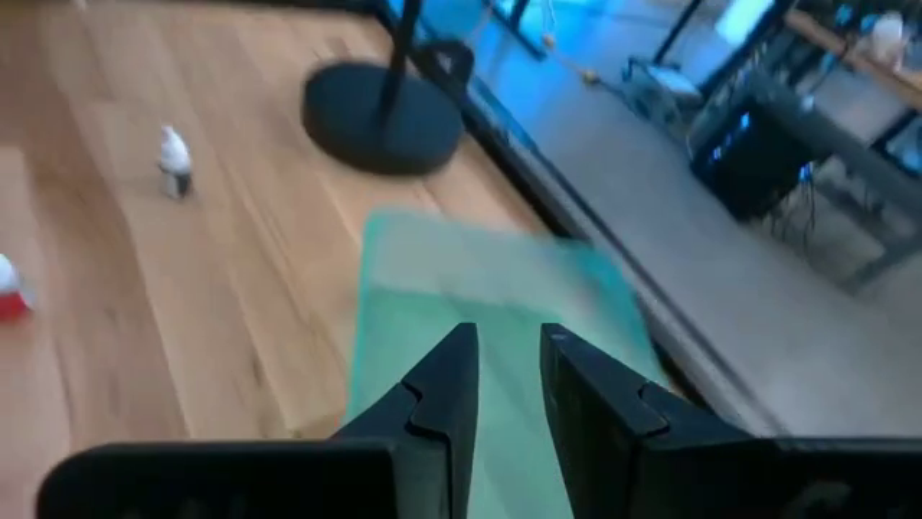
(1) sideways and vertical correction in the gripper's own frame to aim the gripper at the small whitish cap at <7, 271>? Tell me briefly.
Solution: It's 233 mm to the left and 28 mm down.
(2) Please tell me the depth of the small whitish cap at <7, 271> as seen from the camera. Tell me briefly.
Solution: Roughly 224 mm from the viewpoint.
